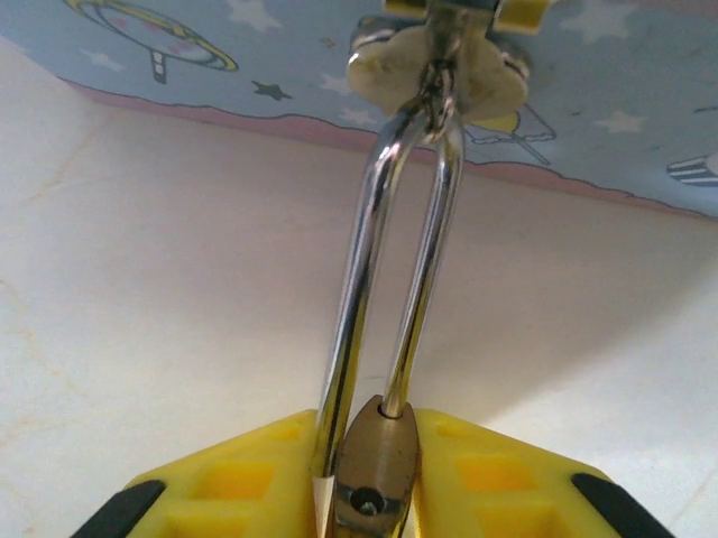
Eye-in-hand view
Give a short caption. Gripper holding a padlock at a box latch
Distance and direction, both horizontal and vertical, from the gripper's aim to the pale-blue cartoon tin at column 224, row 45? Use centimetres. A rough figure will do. About 2 cm left and 7 cm up.
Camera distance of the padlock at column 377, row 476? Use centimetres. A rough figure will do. Estimated at 8 cm.
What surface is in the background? A pale, faintly veined surface
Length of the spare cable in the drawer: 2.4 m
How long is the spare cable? The spare cable is 2.4 m long.
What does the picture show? A yellow gripper holds an open padlock whose metal shackle is by the latch of a pale-blue box decorated with stars and cartoon drawings.
